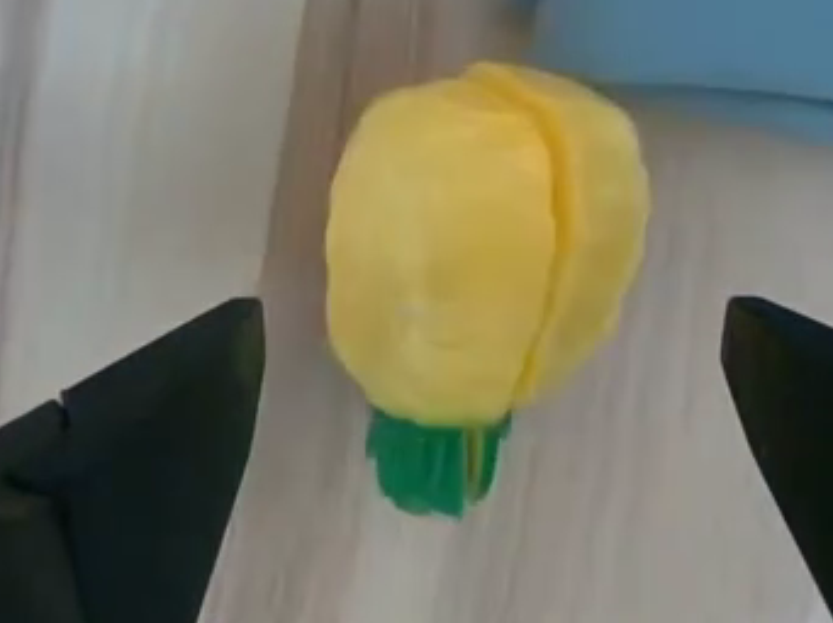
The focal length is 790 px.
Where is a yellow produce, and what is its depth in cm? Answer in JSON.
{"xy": [483, 273], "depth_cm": 10.9}
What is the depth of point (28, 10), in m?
0.125
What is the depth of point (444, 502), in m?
0.133
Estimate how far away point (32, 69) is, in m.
0.127
